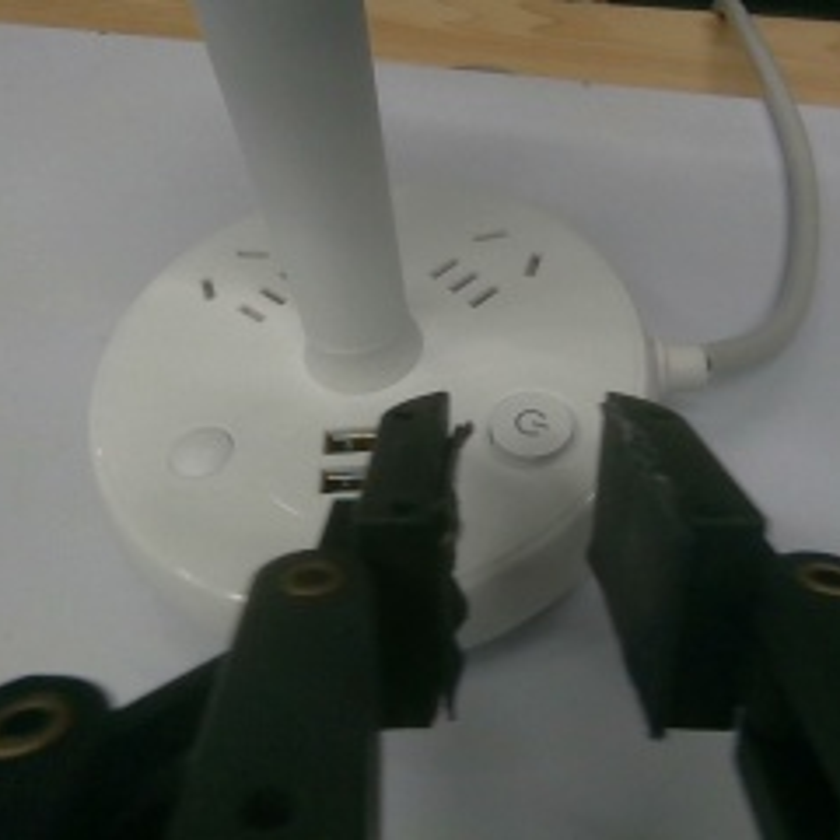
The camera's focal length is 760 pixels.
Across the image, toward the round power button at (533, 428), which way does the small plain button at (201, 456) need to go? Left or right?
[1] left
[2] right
[2] right
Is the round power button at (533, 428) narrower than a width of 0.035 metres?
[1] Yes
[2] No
[1] Yes
